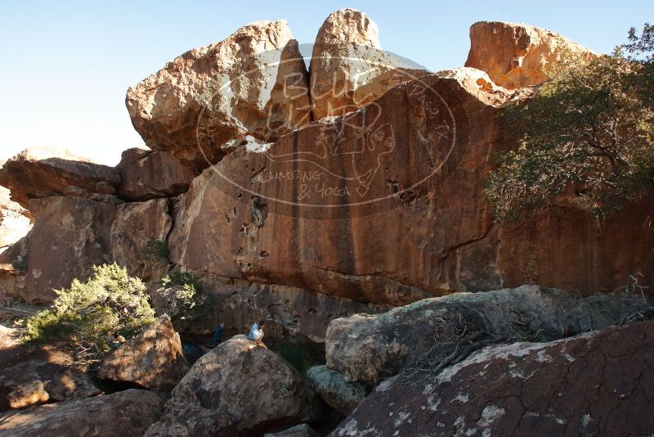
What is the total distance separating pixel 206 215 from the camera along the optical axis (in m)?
13.9

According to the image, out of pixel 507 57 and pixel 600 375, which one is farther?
pixel 507 57

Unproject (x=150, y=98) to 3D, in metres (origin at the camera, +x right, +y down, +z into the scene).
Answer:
(-5.08, -3.45, 15.20)

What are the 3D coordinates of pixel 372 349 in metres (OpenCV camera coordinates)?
(0.57, 1.64, 6.61)

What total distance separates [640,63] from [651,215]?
230cm

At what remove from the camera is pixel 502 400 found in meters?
4.42

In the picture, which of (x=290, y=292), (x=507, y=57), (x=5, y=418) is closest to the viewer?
(x=5, y=418)

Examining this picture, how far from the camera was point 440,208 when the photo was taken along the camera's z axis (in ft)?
31.5

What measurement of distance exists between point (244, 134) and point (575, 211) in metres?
9.60

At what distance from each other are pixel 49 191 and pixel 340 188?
518 inches

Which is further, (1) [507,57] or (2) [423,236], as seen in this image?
(1) [507,57]

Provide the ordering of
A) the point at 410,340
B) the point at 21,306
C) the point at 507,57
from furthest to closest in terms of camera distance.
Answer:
the point at 21,306, the point at 507,57, the point at 410,340

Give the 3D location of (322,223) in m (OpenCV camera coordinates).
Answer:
(-0.09, 0.11, 10.97)

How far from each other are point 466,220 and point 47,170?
1508 centimetres

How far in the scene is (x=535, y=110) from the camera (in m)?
7.81

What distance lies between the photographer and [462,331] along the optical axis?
5.93m

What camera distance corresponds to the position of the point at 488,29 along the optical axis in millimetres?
14758

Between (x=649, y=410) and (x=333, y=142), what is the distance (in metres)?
7.92

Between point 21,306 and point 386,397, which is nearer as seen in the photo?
point 386,397

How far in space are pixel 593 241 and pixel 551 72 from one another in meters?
2.77

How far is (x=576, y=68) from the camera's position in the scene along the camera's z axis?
25.2 feet

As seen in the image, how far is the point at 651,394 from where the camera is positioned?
383cm

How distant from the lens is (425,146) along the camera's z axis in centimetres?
966
